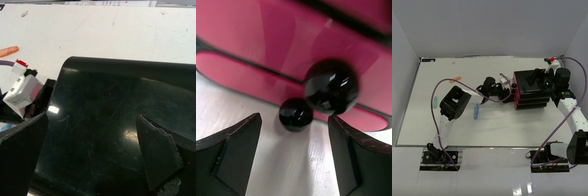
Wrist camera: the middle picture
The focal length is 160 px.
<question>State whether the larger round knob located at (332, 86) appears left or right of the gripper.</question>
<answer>right</answer>
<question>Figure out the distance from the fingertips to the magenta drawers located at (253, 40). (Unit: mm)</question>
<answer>81</answer>
